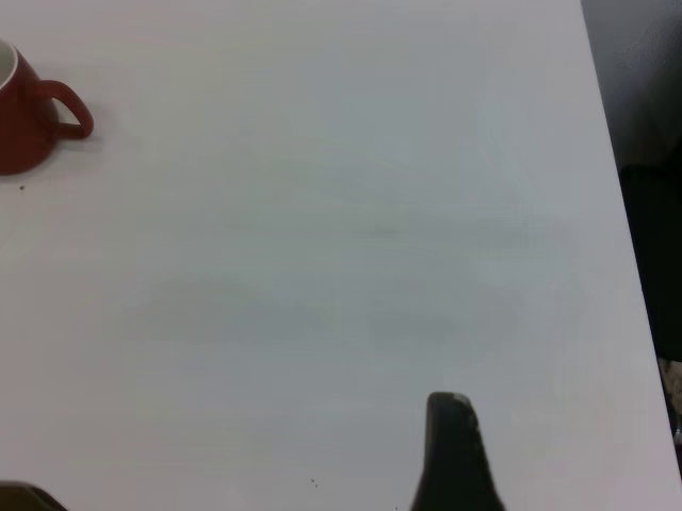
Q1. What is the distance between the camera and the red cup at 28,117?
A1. roughly 53.3 cm

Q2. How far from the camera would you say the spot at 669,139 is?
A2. roughly 113.2 cm

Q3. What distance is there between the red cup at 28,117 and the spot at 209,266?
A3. roughly 19.0 cm

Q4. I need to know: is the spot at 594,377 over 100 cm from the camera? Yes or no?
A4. no

